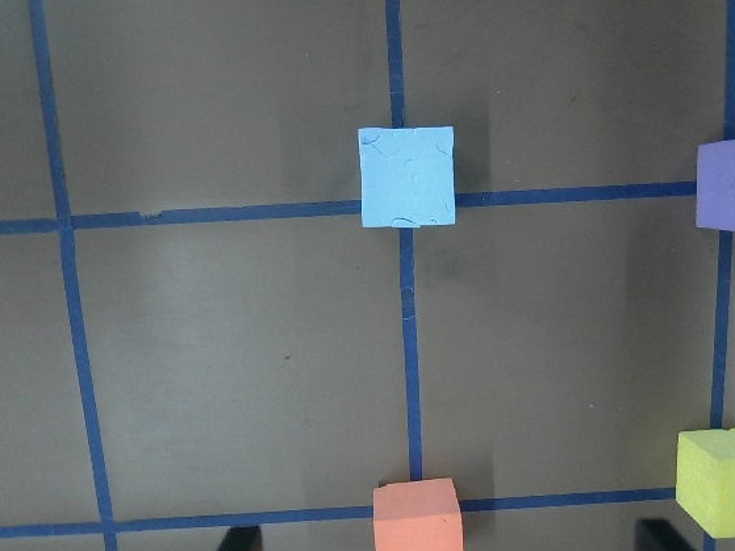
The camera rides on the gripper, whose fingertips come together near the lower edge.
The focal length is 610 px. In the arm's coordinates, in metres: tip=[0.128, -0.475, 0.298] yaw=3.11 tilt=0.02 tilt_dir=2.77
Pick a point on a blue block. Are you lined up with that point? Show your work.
Blue block: pixel (406, 163)
Spot straight below the gripper: (407, 344)
Offset right in the picture ≈ 0.000 m
Offset up in the picture ≈ 0.125 m
Picture right, in the arm's axes = (cos(yaw), sin(yaw)) = (cos(3.11), sin(3.11)) = (-1.000, 0.032)
Picture up, in the arm's axes = (-sin(yaw), cos(yaw)) = (-0.032, -1.000)
Move = offset right · picture right + offset up · picture up = 0.000 · (-1.000, 0.032) + 0.125 · (-0.032, -1.000) = (-0.004, -0.125) m
Target = tip + move = (0.128, -0.475) + (-0.004, -0.125) = (0.124, -0.600) m
Length of the move = √((-0.004)² + (-0.125)²) = 0.125 m
Lined up (within 0.02 m)? 0.125 ≥ 0.02, so no
